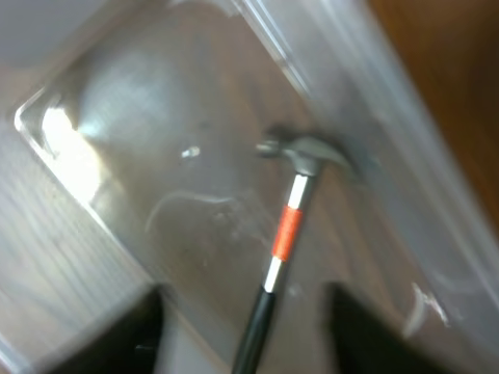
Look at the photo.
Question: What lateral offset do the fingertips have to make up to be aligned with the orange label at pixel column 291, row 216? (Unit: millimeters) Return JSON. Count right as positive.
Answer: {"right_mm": 33}

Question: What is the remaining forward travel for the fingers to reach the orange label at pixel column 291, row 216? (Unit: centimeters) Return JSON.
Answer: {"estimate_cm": 12.5}

